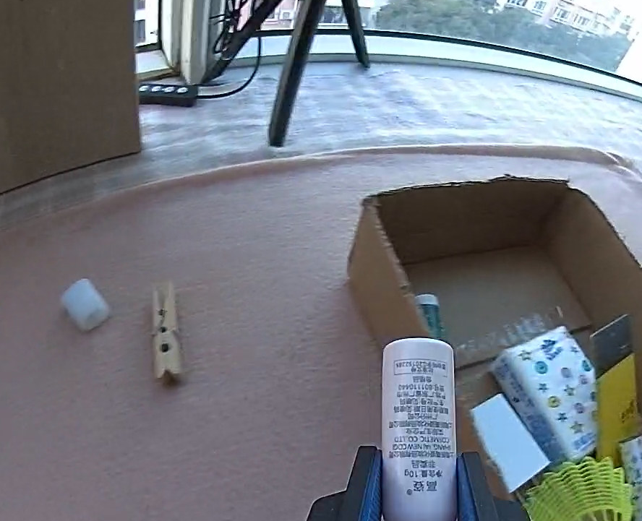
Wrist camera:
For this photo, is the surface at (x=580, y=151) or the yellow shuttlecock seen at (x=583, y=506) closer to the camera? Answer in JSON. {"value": "yellow shuttlecock seen at (x=583, y=506)"}
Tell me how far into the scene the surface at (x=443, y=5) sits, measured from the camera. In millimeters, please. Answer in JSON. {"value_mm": 502}
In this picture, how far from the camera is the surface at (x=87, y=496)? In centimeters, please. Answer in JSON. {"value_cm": 16.5}
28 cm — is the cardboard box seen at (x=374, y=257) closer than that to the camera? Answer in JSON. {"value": true}
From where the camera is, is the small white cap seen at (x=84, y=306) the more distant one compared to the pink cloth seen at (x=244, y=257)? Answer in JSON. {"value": false}
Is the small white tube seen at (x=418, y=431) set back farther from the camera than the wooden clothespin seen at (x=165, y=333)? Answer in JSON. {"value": false}
